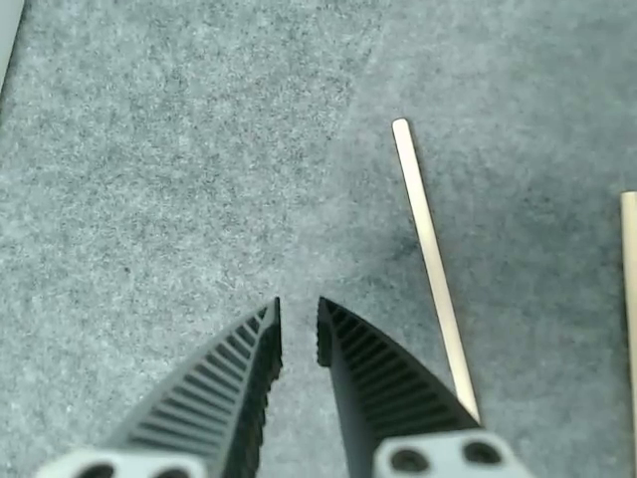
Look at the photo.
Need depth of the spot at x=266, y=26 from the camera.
approximately 7.0 in
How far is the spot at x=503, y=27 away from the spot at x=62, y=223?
approximately 7.6 in
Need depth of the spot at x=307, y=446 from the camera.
approximately 6.9 in
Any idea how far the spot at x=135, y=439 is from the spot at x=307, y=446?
approximately 4.3 in
